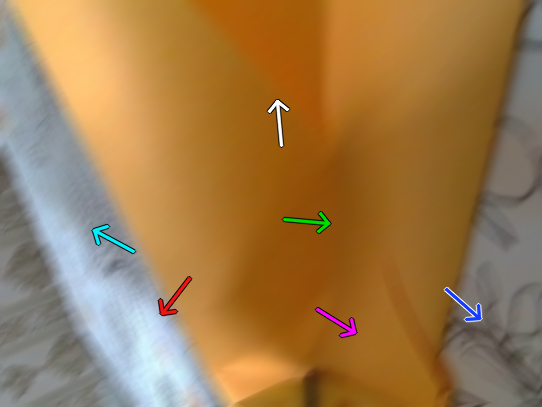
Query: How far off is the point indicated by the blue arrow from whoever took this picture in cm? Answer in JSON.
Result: {"estimate_cm": 5.6}
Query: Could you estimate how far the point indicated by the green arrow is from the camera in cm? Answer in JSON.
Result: {"estimate_cm": 7.4}
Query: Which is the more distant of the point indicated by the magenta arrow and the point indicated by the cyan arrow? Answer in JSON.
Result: {"estimate": "point indicated by the cyan arrow"}
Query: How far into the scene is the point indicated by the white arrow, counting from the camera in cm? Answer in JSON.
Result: {"estimate_cm": 6.9}
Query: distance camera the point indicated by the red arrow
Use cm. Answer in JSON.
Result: {"estimate_cm": 20.2}
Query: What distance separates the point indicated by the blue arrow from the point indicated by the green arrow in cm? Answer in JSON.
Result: {"estimate_cm": 2.6}
